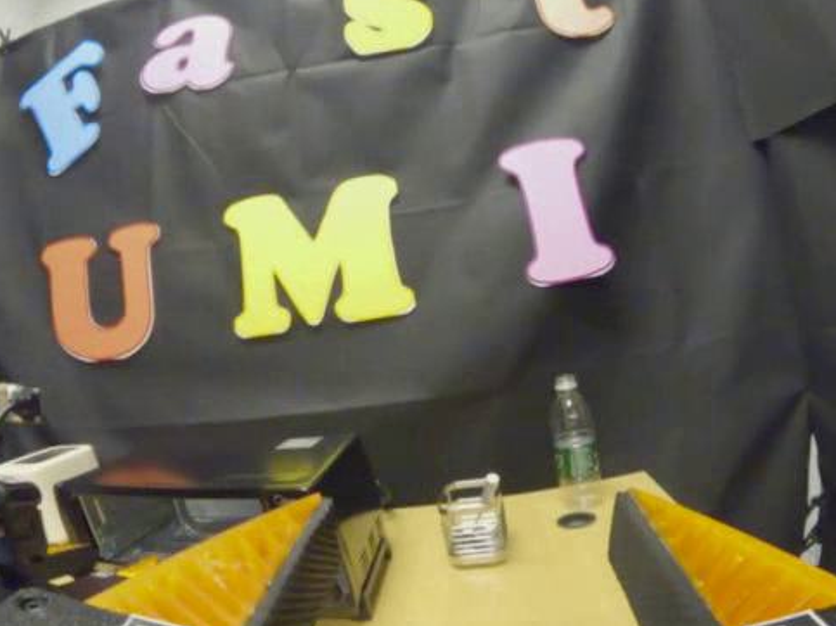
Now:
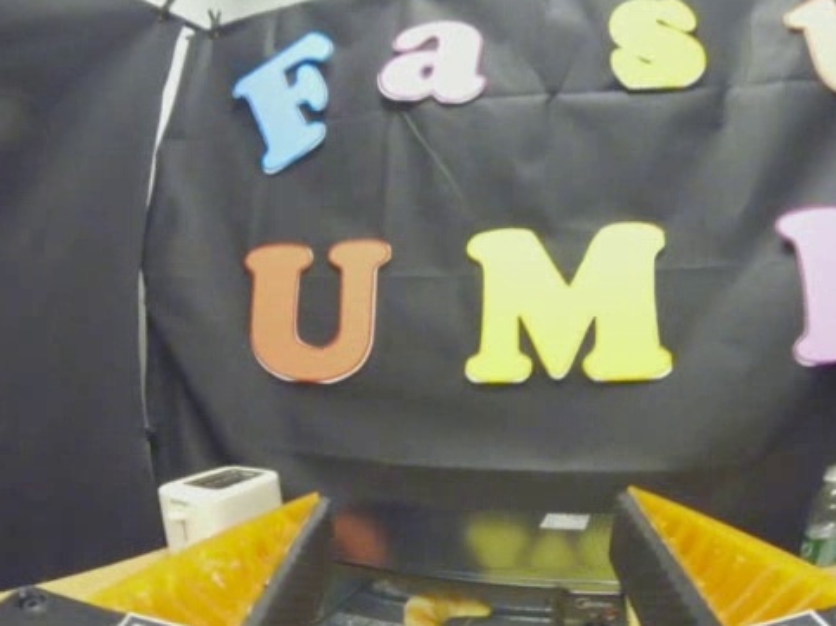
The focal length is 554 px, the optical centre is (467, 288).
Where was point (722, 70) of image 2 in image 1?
[449, 28]
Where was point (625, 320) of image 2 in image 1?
[367, 264]
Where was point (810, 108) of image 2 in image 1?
[535, 52]
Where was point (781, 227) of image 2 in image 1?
[503, 163]
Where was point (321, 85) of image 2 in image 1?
[93, 88]
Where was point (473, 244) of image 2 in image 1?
[228, 214]
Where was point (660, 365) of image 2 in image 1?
[404, 302]
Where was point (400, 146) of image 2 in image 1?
[162, 134]
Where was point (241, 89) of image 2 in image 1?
[26, 100]
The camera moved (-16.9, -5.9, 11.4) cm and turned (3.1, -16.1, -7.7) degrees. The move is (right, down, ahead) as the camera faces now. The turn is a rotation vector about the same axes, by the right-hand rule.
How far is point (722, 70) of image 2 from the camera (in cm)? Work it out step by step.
In image 1: (449, 28)
Lens distortion: too large to triangulate
Depth by eye ≈ 96.1 cm
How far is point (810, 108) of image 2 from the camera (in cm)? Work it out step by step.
In image 1: (535, 52)
Lens distortion: too large to triangulate
Depth by eye ≈ 86.8 cm
